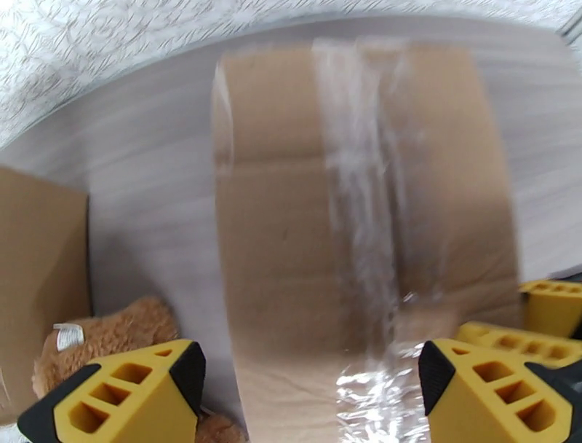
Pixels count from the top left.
Pick the one farther from the gripper's fingertips: the white tag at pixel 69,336 or the box at pixel 364,208? white tag
State whether the gripper appears to the left or right of the orange-brown teddy bear in the photo. right
Regarding the picture, is the box at pixel 364,208 down or up from the orange-brown teddy bear? up
